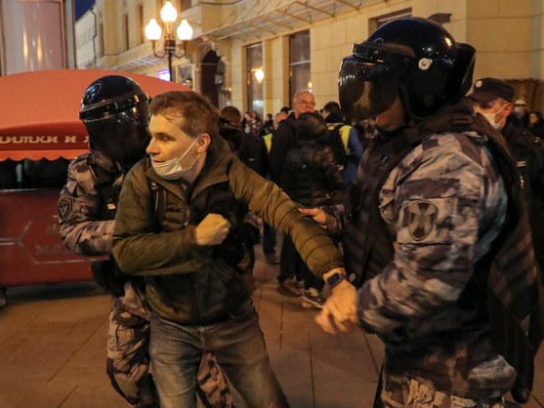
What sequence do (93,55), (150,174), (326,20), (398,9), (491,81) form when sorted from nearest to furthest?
(150,174) → (491,81) → (398,9) → (326,20) → (93,55)

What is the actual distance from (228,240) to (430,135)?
0.99m

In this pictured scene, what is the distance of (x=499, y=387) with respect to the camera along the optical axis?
1.94 m

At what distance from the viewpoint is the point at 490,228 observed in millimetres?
1761

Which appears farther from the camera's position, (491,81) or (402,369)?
(491,81)

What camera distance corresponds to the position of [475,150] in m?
1.72

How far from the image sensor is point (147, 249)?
2248 millimetres

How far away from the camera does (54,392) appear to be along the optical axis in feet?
13.9

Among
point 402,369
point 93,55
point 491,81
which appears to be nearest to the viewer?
point 402,369

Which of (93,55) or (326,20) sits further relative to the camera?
(93,55)

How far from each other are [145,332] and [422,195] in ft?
5.89

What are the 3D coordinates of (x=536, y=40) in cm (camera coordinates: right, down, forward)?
(495, -306, 1219)

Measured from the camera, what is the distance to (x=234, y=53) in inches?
889

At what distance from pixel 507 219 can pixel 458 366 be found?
458 millimetres

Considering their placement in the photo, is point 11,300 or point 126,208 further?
point 11,300

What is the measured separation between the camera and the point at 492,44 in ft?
40.8

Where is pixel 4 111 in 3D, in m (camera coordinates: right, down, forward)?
(-2.27, -0.78, 5.61)

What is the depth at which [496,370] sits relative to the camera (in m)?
1.94

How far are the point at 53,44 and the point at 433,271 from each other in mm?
7515

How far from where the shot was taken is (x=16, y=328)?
18.5ft

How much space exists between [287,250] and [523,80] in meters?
7.30

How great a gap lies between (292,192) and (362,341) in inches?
69.9

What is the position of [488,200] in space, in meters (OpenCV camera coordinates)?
(0.56, -0.01, 1.69)
